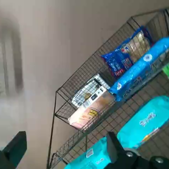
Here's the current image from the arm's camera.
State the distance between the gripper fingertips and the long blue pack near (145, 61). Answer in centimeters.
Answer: 31.9
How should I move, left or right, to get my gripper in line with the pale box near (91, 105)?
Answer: right
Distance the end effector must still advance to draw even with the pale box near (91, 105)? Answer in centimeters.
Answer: 25.0
